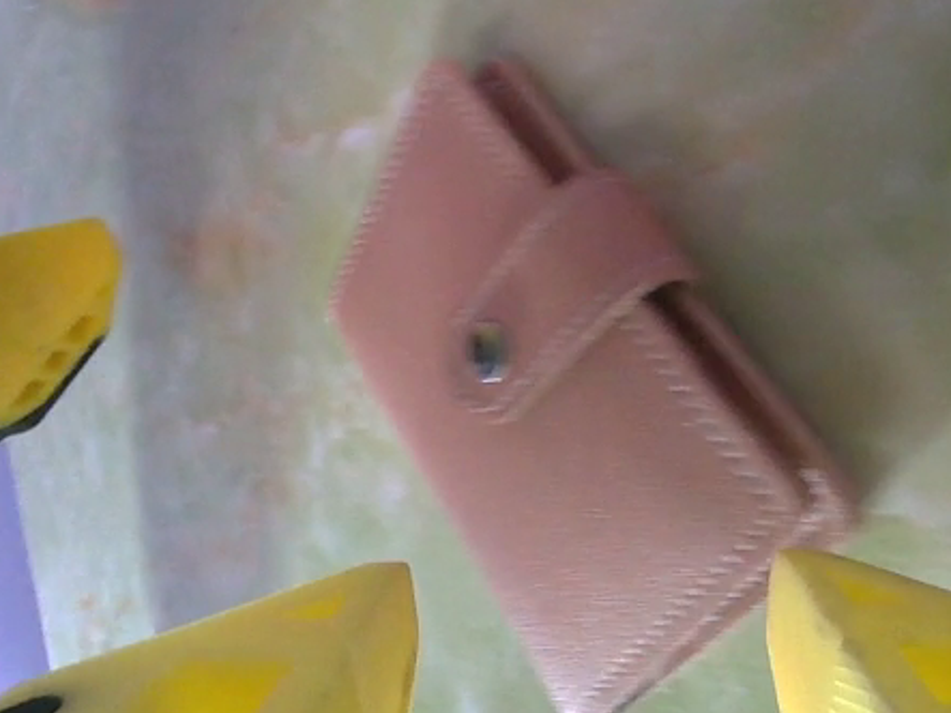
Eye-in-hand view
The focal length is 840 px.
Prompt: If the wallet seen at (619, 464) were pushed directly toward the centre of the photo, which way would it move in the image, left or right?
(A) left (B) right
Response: A

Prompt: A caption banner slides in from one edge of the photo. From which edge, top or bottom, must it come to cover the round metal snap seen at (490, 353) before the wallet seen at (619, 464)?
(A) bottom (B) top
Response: B

